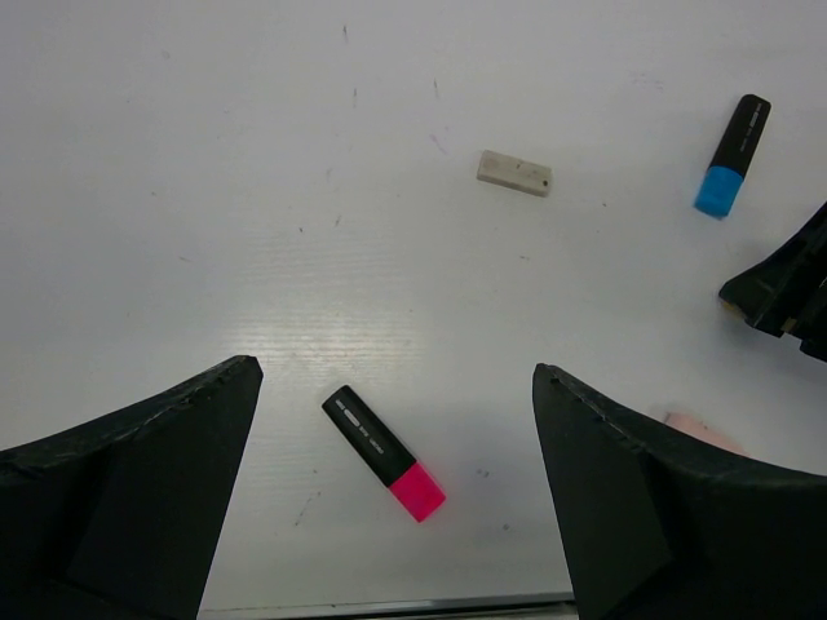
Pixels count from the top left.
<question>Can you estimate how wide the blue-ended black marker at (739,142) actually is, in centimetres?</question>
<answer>2.6 cm</answer>
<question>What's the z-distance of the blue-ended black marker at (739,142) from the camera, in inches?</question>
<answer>15.2 in</answer>
